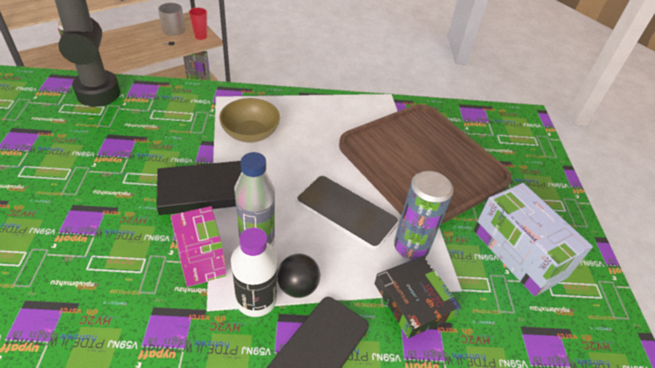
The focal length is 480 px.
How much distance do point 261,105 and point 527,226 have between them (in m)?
0.482

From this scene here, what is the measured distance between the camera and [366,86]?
2178 mm

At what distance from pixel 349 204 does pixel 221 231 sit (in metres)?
0.195

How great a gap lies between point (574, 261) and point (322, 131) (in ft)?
1.478

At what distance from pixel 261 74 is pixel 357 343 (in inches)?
69.34

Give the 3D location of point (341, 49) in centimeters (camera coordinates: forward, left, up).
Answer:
(237.6, -7.0, 66.2)

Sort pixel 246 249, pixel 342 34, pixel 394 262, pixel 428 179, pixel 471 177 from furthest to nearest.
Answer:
pixel 342 34 > pixel 471 177 > pixel 394 262 > pixel 428 179 > pixel 246 249

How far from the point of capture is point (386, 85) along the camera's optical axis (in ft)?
7.211

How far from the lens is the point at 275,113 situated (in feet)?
2.775

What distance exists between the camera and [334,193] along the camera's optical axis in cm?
75.3

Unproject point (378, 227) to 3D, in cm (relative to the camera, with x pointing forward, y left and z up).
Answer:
(71.3, -7.5, -6.4)

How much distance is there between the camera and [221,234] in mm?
693

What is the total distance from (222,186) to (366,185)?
0.227 metres

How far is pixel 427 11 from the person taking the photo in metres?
2.719

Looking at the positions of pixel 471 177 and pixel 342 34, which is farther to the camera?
pixel 342 34

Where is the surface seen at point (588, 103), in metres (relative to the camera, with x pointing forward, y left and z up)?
(2.009, -1.081, 0.335)

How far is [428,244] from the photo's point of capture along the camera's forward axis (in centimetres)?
65.9

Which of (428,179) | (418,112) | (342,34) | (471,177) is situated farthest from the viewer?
(342,34)

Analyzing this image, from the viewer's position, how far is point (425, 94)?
2171 mm

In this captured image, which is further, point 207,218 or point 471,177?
point 471,177

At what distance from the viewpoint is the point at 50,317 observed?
0.590 meters

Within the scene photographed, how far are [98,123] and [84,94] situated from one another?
58mm
